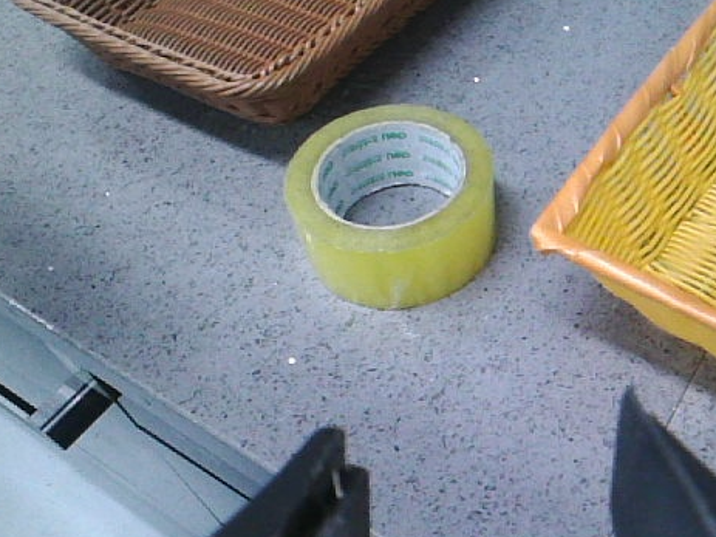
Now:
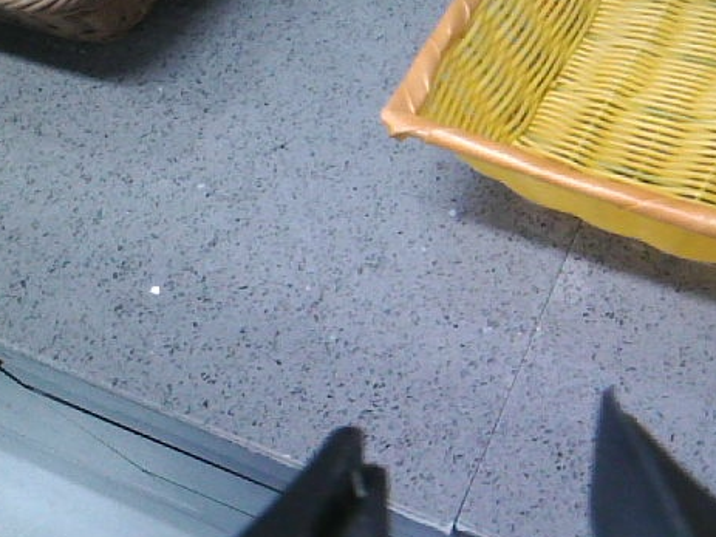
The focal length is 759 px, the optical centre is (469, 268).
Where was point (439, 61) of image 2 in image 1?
[589, 185]
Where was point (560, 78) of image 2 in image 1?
[695, 209]
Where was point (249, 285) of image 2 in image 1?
[378, 368]
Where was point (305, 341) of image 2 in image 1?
[424, 431]
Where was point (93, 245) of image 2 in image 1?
[241, 310]
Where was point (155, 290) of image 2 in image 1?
[291, 360]
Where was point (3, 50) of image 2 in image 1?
[185, 121]
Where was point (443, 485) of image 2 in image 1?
out of view
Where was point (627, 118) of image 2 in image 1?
out of view
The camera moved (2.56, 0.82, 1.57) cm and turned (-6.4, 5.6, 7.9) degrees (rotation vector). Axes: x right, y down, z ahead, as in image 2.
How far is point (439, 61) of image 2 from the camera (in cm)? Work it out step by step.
Match in image 1: (589, 185)
Lens distortion: small
Without the rotation = (589, 185) rotated by (6.4, -5.6, -7.9) degrees = (497, 88)
Parallax in x = 497 − 439 = 58 px
Pixels from centre = 497 − 469 = 28 px
Depth = (focal length × move right − pixels from centre × move ahead) ÷ parallax = (759 × 2.56 − 28 × 1.57) ÷ 58 = (1943.04 − 43.96) ÷ 58 = 1899.08 ÷ 58 = 32.7 cm
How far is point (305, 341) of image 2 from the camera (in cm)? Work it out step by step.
Match in image 1: (424, 431)
Lens distortion: small
Without the rotation = (424, 431) rotated by (6.4, -5.6, -7.9) degrees = (367, 355)
Parallax in x = 367 − 305 = 62 px
Pixels from centre = 367 − 469 = -102 px
Depth = (focal length × move right − pixels from centre × move ahead) ÷ parallax = (759 × 2.56 − (-102) × 1.57) ÷ 62 = (1943.04 − (-160.14)) ÷ 62 = 2103.18 ÷ 62 = 33.9 cm
